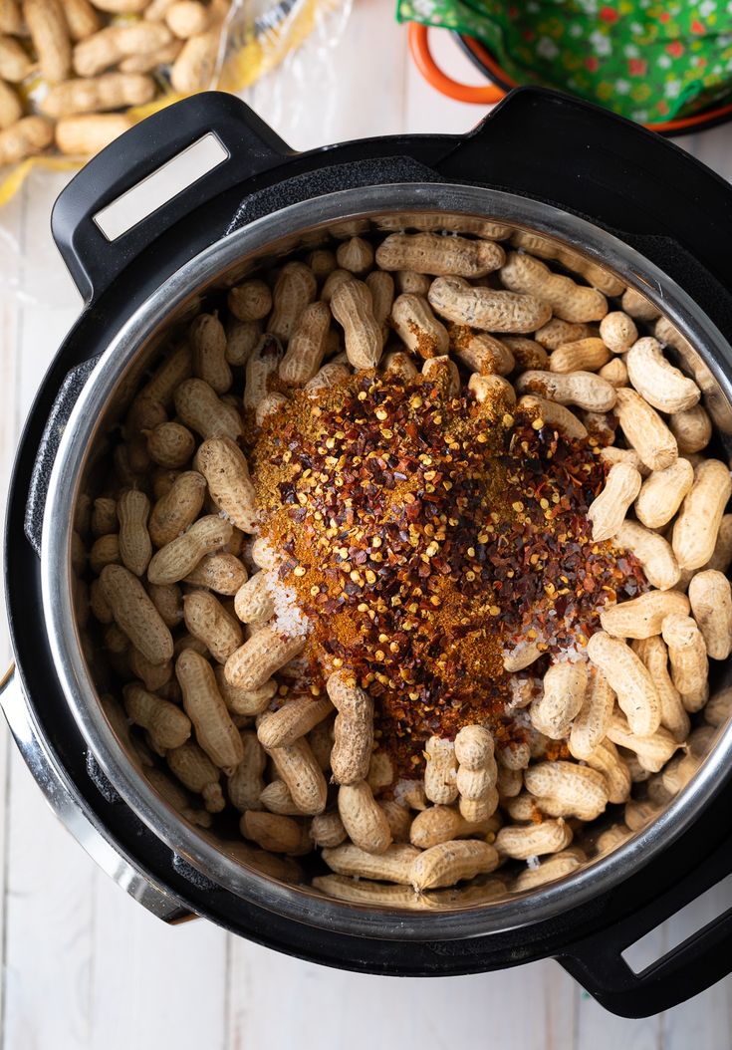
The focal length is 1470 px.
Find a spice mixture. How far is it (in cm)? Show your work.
Position in the image: (434, 545)
Opposite edges: (292, 393), (535, 671)
Size in pixels = √((535 - 292)² + (671 - 393)²) = 369 px
True size ≈ 13.2 cm
Distance from the camera = focal length · true size / size in pixels = 1470 · 13.2 / 369 = 52.6 cm
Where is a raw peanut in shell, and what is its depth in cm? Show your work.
Position in the image: (439, 255)
Opposite edges: (376, 251), (504, 258)
Size in pixels = √((504 - 376)² + (258 - 251)²) = 128 px
True size ≈ 4.5 cm
Distance from the camera = focal length · true size / size in pixels = 1470 · 4.5 / 128 = 51.7 cm
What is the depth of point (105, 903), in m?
0.617
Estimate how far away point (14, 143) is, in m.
0.613
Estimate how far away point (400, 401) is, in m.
0.524
